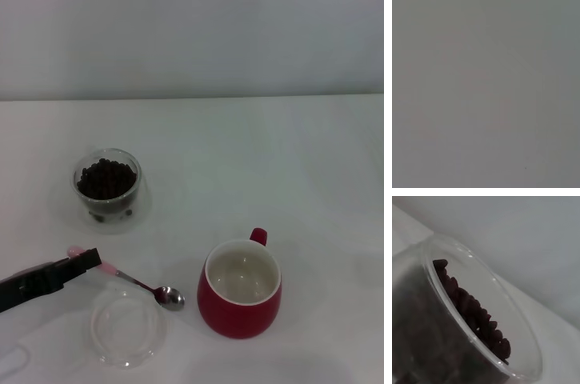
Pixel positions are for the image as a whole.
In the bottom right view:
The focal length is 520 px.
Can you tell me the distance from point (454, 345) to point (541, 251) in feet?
1.340

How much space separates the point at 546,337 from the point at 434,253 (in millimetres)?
351

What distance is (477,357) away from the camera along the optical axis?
0.221m

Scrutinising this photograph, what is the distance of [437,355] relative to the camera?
0.740 feet

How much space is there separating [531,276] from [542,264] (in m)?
0.021

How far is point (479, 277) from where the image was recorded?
0.953 feet

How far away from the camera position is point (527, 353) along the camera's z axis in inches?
10.87

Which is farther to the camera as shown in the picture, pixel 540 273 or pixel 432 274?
pixel 540 273

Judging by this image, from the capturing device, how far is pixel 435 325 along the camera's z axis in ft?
0.731

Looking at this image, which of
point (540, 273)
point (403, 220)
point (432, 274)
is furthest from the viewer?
point (540, 273)

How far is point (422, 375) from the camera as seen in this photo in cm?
23.3

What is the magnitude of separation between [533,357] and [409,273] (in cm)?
8.3

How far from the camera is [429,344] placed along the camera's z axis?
0.226 meters

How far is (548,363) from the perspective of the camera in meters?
0.535

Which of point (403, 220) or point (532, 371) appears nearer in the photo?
point (532, 371)

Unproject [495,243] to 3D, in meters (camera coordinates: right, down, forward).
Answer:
(0.010, -0.052, 0.573)

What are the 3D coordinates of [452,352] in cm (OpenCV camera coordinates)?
(-1.4, 2.7, 22.3)
